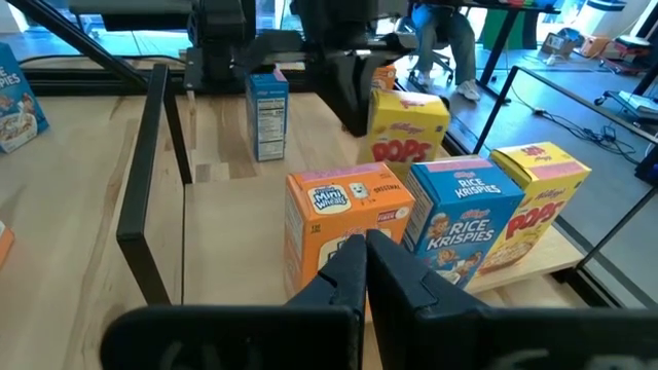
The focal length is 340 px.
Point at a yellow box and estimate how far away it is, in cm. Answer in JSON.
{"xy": [409, 116], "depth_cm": 28.2}
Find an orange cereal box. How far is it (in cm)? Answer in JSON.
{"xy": [343, 200], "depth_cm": 20.1}
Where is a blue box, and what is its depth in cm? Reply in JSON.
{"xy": [24, 123], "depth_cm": 45.3}
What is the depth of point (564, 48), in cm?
412.5
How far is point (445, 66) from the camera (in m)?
3.497
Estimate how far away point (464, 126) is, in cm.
262.6
